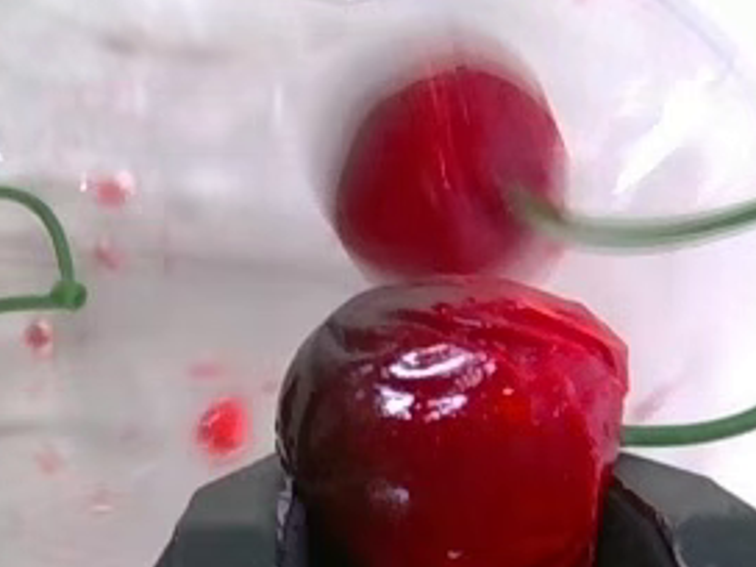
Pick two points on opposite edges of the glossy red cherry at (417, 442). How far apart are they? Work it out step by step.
Real span: about 2.7 cm
Edge pixels: (279, 425), (610, 468)
Span in pixels = sqrt((610 - 279)^2 + (468 - 425)^2) = 334 px
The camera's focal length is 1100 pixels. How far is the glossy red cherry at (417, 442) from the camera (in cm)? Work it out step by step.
Distance = focal length * real span / span in pixels = 1100 * 2.7 / 334 = 8.9 cm
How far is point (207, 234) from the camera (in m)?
0.18
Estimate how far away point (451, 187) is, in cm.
15.4
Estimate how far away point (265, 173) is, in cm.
18.7
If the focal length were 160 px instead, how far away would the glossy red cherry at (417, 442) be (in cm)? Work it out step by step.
Distance = focal length * real span / span in pixels = 160 * 2.7 / 334 = 1.3 cm
